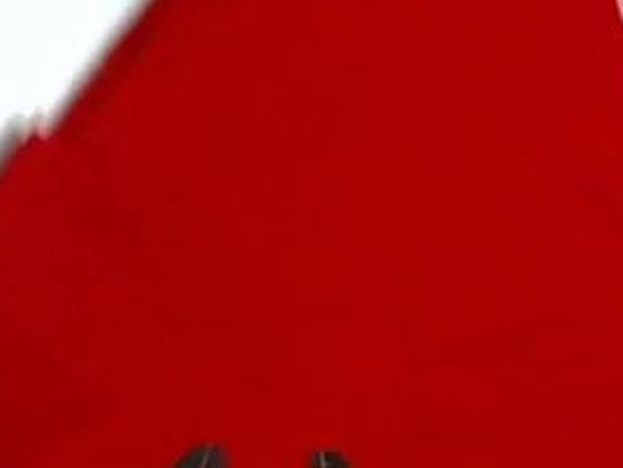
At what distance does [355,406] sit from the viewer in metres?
0.303

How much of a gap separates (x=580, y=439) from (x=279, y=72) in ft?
0.830

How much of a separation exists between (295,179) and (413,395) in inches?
3.91

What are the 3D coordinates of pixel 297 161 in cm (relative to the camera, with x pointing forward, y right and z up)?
(27.3, -0.4, 2.1)

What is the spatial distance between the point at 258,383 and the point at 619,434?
25.9 cm

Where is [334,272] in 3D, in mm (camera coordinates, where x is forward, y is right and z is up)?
(289, 7, -12)

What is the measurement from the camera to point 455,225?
335mm

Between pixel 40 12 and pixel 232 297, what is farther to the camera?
pixel 232 297

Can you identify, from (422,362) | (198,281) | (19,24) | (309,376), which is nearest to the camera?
(19,24)

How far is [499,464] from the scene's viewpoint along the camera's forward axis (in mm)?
373

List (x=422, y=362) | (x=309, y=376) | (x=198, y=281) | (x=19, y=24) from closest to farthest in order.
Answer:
(x=19, y=24) → (x=198, y=281) → (x=309, y=376) → (x=422, y=362)

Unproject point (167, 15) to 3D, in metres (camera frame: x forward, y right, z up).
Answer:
(0.237, -0.036, 0.054)

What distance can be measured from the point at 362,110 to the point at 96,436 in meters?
0.131

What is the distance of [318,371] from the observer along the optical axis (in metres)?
0.287

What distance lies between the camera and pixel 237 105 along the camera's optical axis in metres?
0.255

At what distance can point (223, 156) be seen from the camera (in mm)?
252

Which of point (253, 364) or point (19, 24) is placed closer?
point (19, 24)

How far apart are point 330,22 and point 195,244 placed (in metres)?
0.080

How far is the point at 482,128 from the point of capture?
0.341 meters

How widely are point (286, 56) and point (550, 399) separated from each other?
0.699ft

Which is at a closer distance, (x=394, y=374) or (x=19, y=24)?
(x=19, y=24)

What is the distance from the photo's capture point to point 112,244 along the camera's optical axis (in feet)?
0.749

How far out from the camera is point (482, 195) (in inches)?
13.61
